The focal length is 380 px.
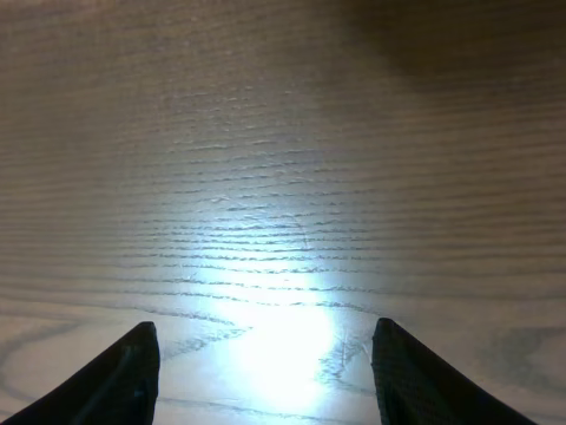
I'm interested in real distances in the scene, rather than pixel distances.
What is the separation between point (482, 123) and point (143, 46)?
164 millimetres

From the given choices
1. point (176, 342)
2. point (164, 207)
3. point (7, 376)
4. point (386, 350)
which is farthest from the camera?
point (7, 376)

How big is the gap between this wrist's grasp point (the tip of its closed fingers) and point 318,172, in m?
0.114

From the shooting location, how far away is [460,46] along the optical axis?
0.170 metres

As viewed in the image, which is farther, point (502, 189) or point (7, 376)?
point (7, 376)

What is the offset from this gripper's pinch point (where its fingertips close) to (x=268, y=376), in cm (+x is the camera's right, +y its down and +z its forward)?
(-0.4, 6.4, 13.5)

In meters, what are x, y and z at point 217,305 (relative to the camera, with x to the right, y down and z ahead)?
(-0.038, 0.054, 0.220)

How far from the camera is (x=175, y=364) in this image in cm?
23.6

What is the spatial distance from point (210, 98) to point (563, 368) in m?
0.231

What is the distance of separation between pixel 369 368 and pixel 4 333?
0.237m

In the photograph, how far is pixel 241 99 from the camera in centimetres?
18.6

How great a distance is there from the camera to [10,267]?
229 mm

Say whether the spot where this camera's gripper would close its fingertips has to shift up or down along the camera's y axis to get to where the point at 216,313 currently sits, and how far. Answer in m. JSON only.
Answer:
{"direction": "down", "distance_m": 0.024}

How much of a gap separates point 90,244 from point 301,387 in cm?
15.1

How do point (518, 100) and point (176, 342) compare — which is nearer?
point (518, 100)

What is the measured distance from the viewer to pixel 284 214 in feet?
0.657

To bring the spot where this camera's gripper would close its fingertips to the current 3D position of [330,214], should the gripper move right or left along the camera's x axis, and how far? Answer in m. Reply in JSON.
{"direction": "right", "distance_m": 0.029}

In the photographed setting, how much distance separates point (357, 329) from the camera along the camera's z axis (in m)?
0.215

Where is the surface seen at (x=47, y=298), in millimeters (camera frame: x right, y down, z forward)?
(-148, 54, 232)

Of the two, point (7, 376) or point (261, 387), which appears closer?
point (261, 387)

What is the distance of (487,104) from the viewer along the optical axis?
0.175m

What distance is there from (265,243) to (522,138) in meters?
0.131

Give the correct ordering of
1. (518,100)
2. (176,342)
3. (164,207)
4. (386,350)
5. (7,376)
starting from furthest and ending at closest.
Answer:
(7,376) → (176,342) → (164,207) → (518,100) → (386,350)

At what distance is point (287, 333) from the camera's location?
0.220 meters

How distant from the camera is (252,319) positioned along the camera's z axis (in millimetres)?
220

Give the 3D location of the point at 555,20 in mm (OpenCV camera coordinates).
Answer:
(113, -80, 163)

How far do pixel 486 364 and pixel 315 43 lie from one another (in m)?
0.189
